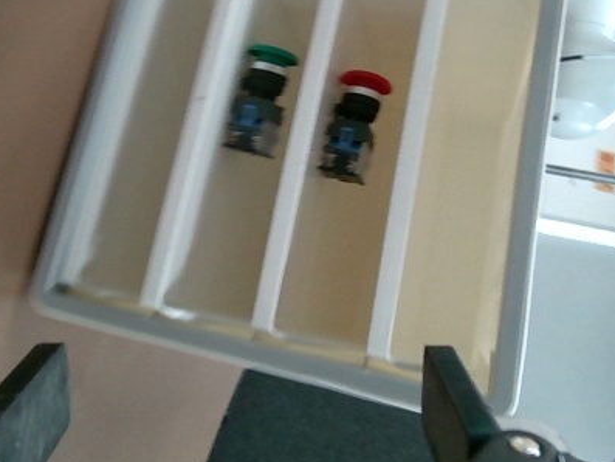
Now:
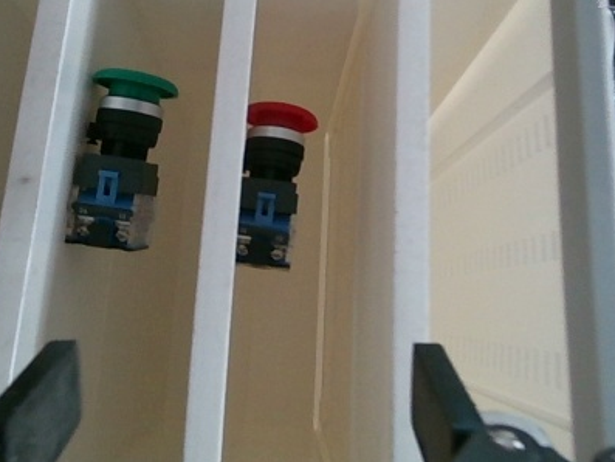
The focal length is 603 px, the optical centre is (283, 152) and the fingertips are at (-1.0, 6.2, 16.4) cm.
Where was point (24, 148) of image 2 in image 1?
[201, 84]
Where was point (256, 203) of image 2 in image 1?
[340, 134]
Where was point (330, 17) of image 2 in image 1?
[412, 14]
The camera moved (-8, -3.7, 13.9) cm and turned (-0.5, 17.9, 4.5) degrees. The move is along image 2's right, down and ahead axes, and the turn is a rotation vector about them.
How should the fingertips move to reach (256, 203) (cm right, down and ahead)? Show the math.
Same point in image 1: (340, 134)
Lens distortion: small
Corrected for the turn = (340, 134) rotated by (0.5, -17.9, -4.5) degrees = (148, 131)
Parallax in x = 148 - 256 = -108 px
Pixels from centre = 148 - 283 = -135 px
Depth = (focal length × move right - pixels from centre × move ahead) / parallax = (603 × (-8) - (-135) × 13.9) / (-108) = (-4824 - (-1876.5)) / (-108) = -2947.5 / (-108) = 27.3 cm
Right of the camera = (x - centre x) × depth / focal length = (256 - 283) × 27.3 / 603 = -1.2 cm
Down from the camera = (y - centre y) × depth / focal length = (203 - 152) × 27.3 / 603 = 2.3 cm
Offset = (right, down, depth) - fingertips = (-1.2, 2.3, 27.3) - (-1.0, 6.2, 16.4) = (-0.2, -3.9, 10.9) cm
Between the fingers? no
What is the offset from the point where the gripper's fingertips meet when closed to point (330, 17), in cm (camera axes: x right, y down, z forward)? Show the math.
Same point in image 1: (412, 14)
Lens distortion: small
Corrected for the turn = (412, 14) rotated by (0.5, -17.9, -4.5) degrees = (210, 8)
Parallax in x = 210 - 330 = -120 px
Pixels from centre = 210 - 283 = -73 px
Depth = (focal length × move right - pixels from centre × move ahead) / parallax = (603 × (-8) - (-73) × 13.9) / (-120) = (-4824 - (-1014.7)) / (-120) = -3809.3 / (-120) = 31.7 cm
Right of the camera = (x - centre x) × depth / focal length = (330 - 283) × 31.7 / 603 = 2.5 cm
Down from the camera = (y - centre y) × depth / focal length = (17 - 152) × 31.7 / 603 = -7.1 cm
Offset = (right, down, depth) - fingertips = (2.5, -7.1, 31.7) - (-1.0, 6.2, 16.4) = (3.5, -13.3, 15.3) cm
Between the fingers? no
